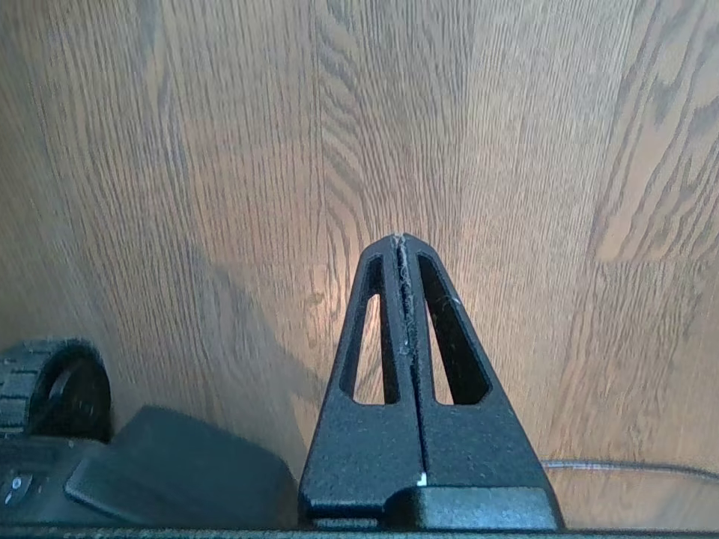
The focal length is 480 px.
Depth estimate for the spot at pixel (672,492), please. [centimeters] 58.3 cm.
Which of the two, the spot at pixel (174,493) or the spot at pixel (47,202), is further from the camera? The spot at pixel (47,202).
20 cm — is the spot at pixel (208,198) closer than that to the camera? Yes or no? No.
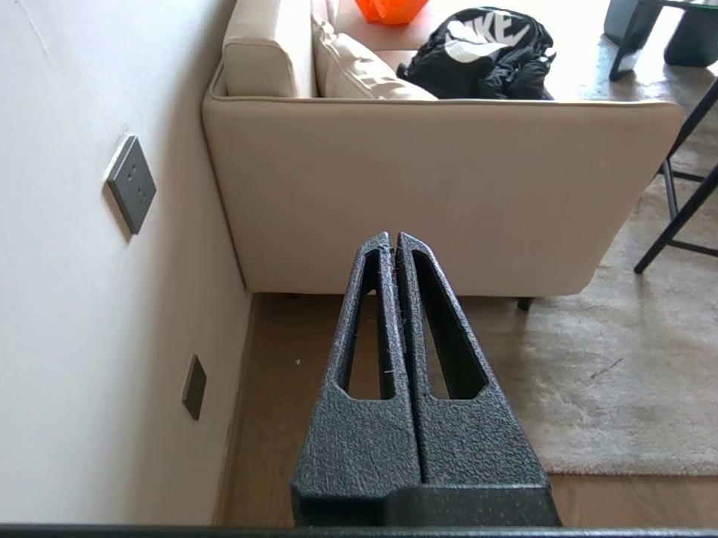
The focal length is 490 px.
Depth estimate for the spot at pixel (601,36), please. [centimeters] 249.8 cm.
Which of the two, the spot at pixel (669,177) or the spot at pixel (326,202), is further from the camera? The spot at pixel (669,177).
50 cm — is the spot at pixel (699,392) closer than that to the camera? Yes or no? No.
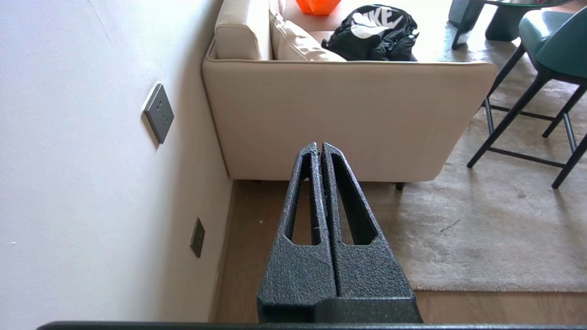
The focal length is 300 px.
Depth estimate for the spot at pixel (463,23), please. [centimeters] 215.4 cm.
Which of the two, the spot at pixel (75,113) or the spot at pixel (497,50), is further from the camera? The spot at pixel (497,50).
20 cm — is the spot at pixel (69,49) closer than that to the camera? Yes or no? No.
